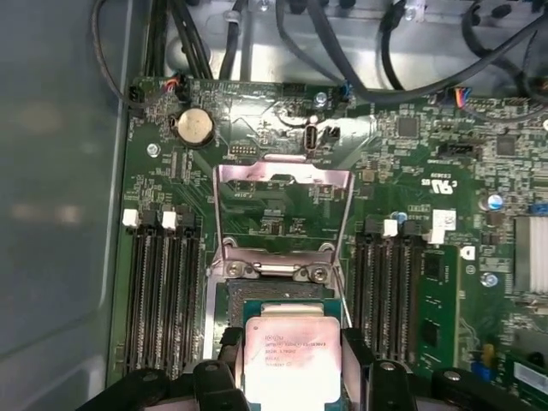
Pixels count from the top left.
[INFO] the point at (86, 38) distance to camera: 0.153 metres
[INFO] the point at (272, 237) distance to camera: 0.192 metres
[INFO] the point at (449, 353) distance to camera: 0.158 metres
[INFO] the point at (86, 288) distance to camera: 0.166 metres
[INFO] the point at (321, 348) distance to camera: 0.153 metres
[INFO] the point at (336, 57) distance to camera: 0.158 metres
